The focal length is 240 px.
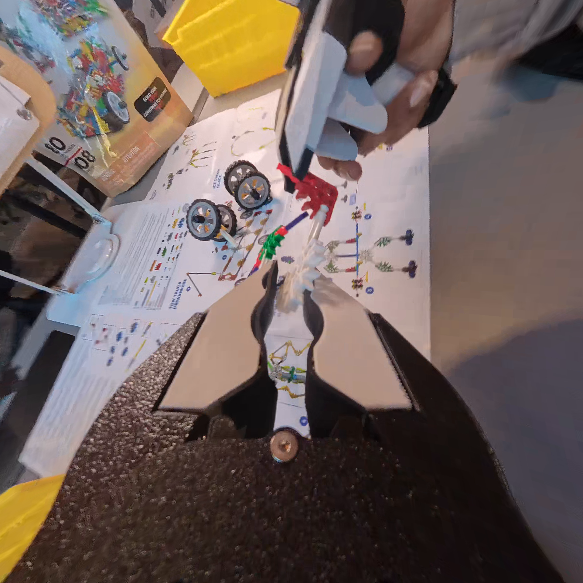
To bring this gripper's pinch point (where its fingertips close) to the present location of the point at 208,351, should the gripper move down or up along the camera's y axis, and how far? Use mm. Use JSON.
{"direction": "down", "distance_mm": 34}

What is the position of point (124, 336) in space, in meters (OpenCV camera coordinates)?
(-0.212, 0.057, 0.310)

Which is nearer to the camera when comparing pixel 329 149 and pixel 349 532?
pixel 349 532

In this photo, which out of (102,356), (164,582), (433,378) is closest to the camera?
(164,582)

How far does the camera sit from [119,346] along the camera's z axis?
0.306m

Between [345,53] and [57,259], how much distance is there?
9.564 feet

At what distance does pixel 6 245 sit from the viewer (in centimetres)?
286.7

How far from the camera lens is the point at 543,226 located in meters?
0.177

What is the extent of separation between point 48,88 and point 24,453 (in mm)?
453

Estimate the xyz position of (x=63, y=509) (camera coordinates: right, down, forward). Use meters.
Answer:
(-0.043, 0.041, 0.046)

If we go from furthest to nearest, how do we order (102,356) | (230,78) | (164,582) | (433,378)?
1. (230,78)
2. (102,356)
3. (433,378)
4. (164,582)

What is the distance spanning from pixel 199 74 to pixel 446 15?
432mm

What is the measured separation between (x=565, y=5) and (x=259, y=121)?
32.0cm

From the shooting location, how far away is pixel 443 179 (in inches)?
8.69

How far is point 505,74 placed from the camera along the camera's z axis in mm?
234

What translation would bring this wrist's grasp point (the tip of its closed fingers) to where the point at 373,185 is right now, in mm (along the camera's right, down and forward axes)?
(84, -94, 97)

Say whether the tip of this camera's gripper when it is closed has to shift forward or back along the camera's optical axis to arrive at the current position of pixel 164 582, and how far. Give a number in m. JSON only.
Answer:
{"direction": "back", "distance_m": 0.116}

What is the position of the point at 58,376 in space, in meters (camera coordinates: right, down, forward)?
(-0.318, 0.116, 0.333)

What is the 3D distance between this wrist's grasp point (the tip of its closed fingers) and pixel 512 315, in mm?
153

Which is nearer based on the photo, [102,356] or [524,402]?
[524,402]

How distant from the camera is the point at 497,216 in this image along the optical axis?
19.2 cm

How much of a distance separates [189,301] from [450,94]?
31.0 centimetres

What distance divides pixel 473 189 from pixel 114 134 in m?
0.527

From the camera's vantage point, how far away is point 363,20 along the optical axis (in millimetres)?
123

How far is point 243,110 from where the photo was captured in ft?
1.327

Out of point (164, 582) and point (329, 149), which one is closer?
point (164, 582)

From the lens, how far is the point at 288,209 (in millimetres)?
283
